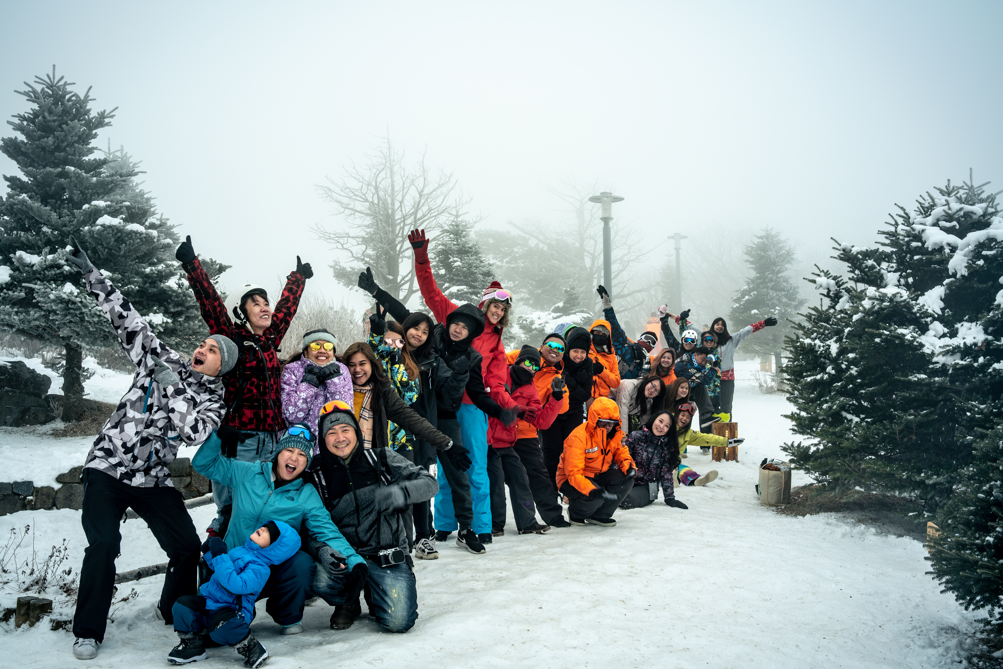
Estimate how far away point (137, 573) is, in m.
4.531
